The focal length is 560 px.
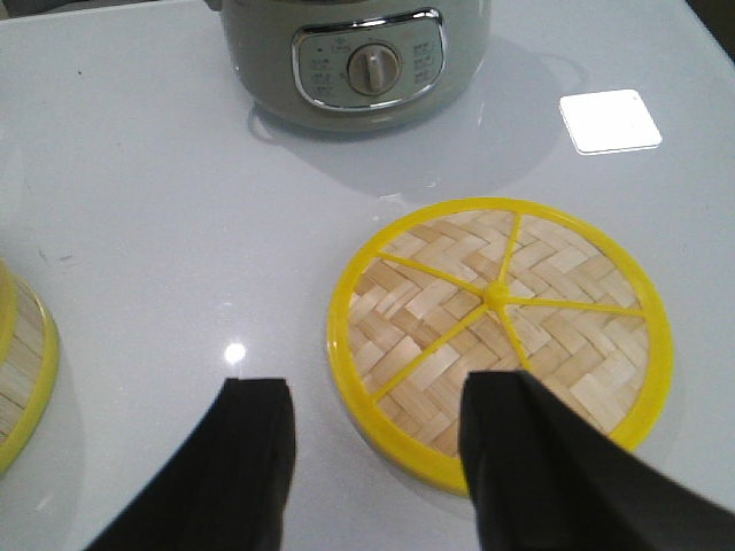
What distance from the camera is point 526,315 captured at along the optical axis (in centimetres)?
35.6

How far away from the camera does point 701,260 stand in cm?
41.8

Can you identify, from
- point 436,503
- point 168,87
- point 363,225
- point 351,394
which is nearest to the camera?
point 436,503

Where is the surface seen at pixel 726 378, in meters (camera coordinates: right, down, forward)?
(0.231, 0.074, 0.364)

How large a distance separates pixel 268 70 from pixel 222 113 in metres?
0.11

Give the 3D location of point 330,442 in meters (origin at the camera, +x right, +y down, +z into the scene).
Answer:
(-0.021, 0.113, 0.356)

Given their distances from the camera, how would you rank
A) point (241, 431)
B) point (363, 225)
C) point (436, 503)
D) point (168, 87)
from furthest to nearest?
1. point (168, 87)
2. point (363, 225)
3. point (436, 503)
4. point (241, 431)

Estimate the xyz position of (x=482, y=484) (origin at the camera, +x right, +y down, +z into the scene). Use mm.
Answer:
(19, 35, 90)

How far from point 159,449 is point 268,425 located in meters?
0.31

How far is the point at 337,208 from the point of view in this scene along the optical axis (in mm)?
476

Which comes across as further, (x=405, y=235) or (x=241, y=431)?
(x=405, y=235)

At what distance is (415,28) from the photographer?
0.43 metres

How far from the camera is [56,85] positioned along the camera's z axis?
0.61m

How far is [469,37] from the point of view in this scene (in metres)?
0.48

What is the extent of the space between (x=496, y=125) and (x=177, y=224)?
0.30m

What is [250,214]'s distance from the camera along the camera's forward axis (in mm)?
478

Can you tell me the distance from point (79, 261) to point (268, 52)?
0.23 metres

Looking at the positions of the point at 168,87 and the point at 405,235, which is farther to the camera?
the point at 168,87

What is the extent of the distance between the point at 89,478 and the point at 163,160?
0.29 m

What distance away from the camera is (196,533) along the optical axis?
0.224 ft

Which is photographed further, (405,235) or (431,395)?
(405,235)

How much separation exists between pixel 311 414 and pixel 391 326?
0.253 feet

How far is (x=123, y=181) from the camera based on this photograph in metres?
0.51
